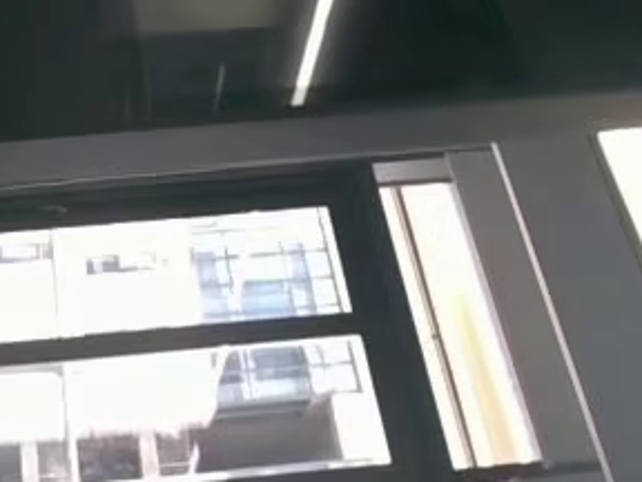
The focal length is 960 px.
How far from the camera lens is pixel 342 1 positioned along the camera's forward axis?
543 millimetres

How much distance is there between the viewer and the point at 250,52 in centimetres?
51.4

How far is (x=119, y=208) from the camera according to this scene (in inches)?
128.28

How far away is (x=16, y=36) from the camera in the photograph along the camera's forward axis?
496mm

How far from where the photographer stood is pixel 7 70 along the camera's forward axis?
19.07 inches

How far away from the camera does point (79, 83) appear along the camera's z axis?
1.599 ft

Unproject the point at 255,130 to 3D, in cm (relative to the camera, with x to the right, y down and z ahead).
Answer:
(-3.5, -5.5, 49.7)

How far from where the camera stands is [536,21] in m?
0.557

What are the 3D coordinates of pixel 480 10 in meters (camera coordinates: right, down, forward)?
(0.080, -0.122, 0.554)

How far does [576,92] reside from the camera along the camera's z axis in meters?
0.536

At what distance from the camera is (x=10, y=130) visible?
0.465 m
